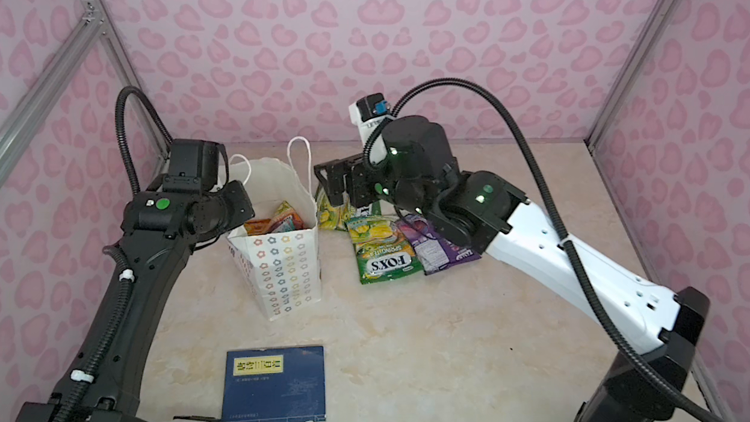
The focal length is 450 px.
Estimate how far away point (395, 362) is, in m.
0.86
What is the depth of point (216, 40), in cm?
102.6
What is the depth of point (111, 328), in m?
0.43
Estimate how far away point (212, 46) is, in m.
1.03
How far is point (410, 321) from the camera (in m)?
0.92
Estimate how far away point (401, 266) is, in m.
0.97
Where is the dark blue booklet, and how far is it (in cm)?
(284, 377), 84.1 cm
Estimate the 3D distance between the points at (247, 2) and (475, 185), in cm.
69.8
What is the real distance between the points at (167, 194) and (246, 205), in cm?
17.5
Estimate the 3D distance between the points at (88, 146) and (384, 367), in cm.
75.5
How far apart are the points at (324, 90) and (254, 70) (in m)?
0.18
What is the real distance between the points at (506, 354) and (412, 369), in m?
0.19
